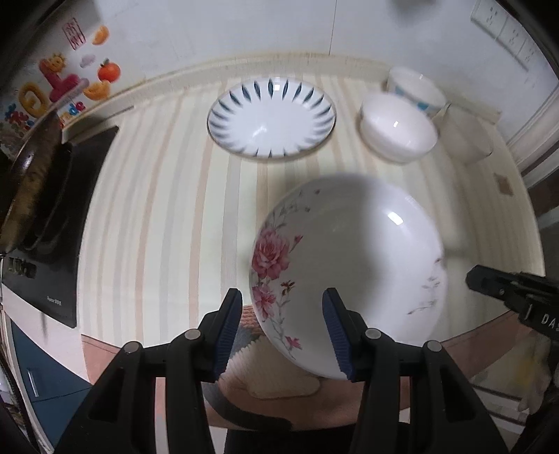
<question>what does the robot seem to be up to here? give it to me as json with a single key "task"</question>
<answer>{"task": "handling dishes on a table"}</answer>
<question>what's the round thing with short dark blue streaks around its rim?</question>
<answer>a white plate</answer>
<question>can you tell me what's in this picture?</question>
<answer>a black robot gripper hangs over a light wood-look table with a big pink-flowered dish, a blue-streaked plate and some white cups or bowls, with part of another gripper at the right.</answer>
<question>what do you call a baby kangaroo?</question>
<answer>a baby kangaroo is called a joey.</answer>
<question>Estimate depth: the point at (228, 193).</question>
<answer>Roughly 29.1 cm from the viewpoint.</answer>
